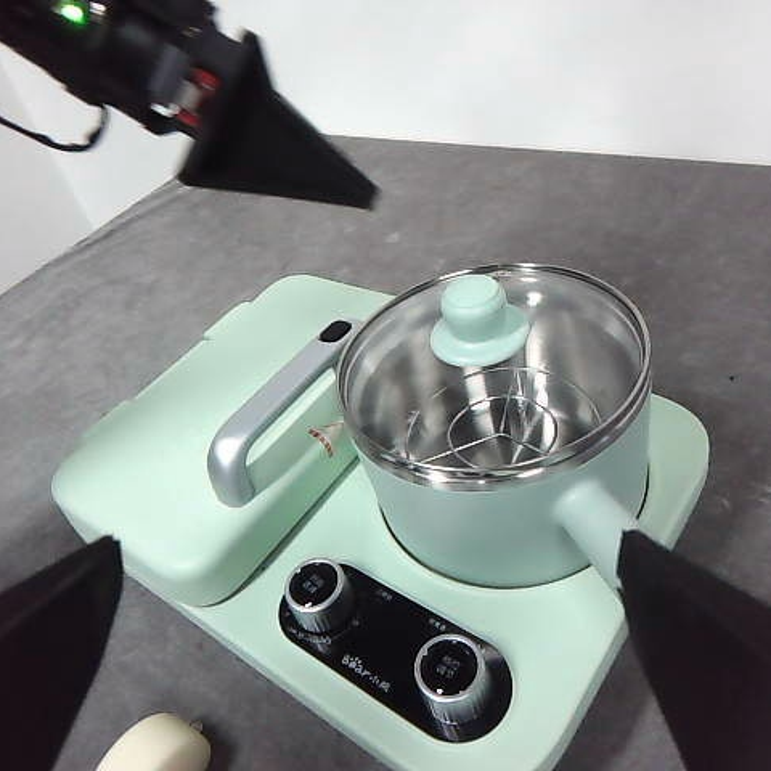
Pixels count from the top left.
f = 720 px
1. Toward the lid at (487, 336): must the knob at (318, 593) shift left or right in the frame? Return JSON.
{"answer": "right"}
2. Which horizontal direction does the pot handle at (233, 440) take toward the lid in this image, right or left? Return JSON.
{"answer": "right"}
3. Would the fingertips stop short of the lid with the gripper advancing 50 cm? Return JSON.
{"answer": false}
4. Tell me if the knob is up or down from the lid in this photo. Return JSON.
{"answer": "down"}
5. To get the pot handle onto the knob, is the required image direction down or up? Return JSON.
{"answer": "down"}
